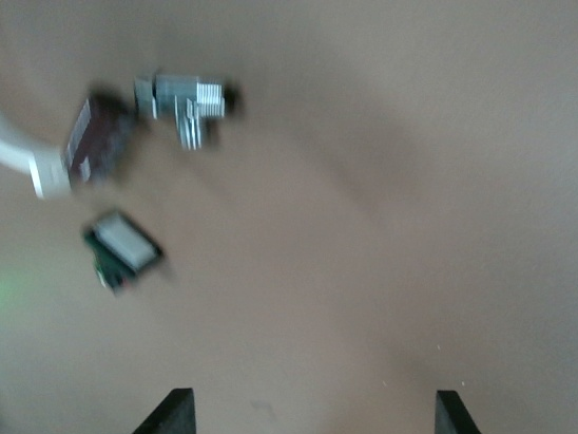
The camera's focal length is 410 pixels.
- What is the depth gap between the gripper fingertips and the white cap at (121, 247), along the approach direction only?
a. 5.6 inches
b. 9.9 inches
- a.
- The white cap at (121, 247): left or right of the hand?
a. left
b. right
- a.
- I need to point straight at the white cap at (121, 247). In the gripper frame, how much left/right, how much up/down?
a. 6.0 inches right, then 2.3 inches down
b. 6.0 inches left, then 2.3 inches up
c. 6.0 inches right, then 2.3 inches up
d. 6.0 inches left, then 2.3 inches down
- b.
